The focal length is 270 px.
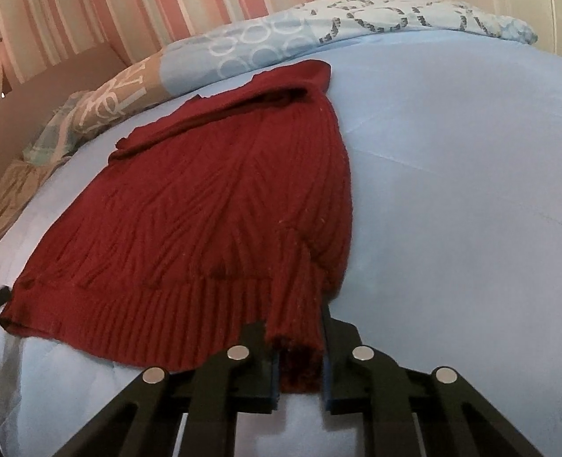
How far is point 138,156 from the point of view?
37.4cm

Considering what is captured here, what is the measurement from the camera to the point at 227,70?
69.6 cm

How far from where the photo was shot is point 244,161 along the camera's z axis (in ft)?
0.75

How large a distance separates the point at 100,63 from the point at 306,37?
161.9cm

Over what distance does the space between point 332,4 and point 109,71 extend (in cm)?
156.4

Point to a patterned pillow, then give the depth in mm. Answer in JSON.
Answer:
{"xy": [340, 35], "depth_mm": 597}

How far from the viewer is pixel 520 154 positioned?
15.9 centimetres

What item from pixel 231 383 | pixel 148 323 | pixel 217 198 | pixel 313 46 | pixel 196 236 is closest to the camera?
pixel 231 383

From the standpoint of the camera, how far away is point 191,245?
0.545 ft

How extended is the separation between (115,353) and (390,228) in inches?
7.09

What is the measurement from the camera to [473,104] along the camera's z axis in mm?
238

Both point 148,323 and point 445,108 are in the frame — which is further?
point 445,108

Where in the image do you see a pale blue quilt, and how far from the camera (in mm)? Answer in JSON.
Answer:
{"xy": [494, 217], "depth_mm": 130}

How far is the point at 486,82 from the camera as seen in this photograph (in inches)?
11.09

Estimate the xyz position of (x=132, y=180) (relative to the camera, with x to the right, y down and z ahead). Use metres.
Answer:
(-0.185, -0.060, 0.301)

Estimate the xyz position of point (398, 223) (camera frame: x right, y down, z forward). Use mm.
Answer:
(69, -3, 152)

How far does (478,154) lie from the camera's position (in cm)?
17.5

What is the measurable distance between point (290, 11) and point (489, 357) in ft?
3.50
